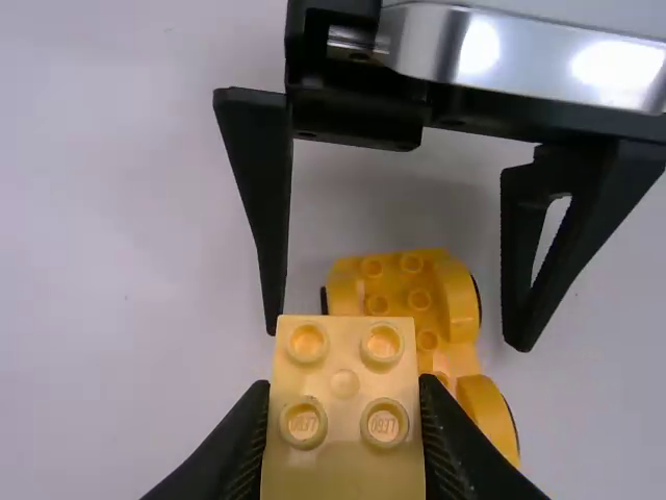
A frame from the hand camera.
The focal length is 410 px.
- the point at (126,293) camera distance (centimetres): 18.8
- line length the point at (69,98) to the point at (293,210) (centimetres): 16.6
- estimated depth of the point at (101,220) (centimetres): 20.6
- camera range to the point at (69,98) (centimetres): 24.7
- the point at (293,210) rearward offset from the point at (308,323) (centimetres): 11.1
- the point at (233,328) distance to camera (centimetres): 17.9
- depth to the point at (153,159) (centimetres): 22.3
